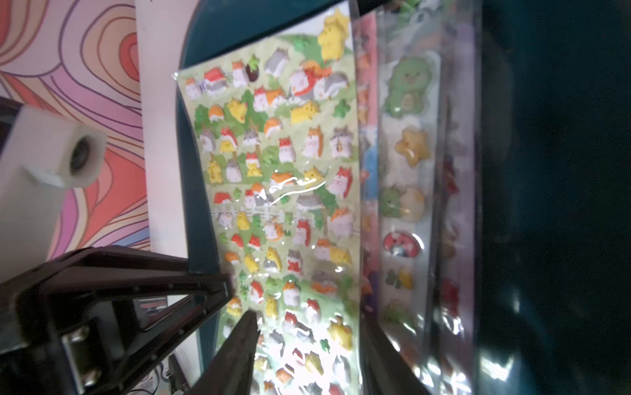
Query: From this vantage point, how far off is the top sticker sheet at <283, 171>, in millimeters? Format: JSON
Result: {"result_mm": 113}
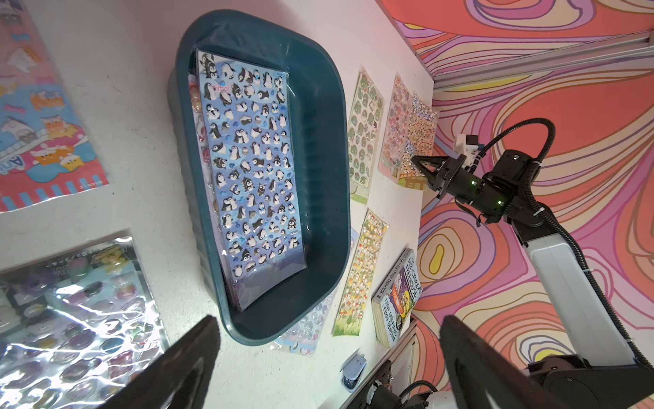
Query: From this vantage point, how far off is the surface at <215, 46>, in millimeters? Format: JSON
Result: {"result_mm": 189}
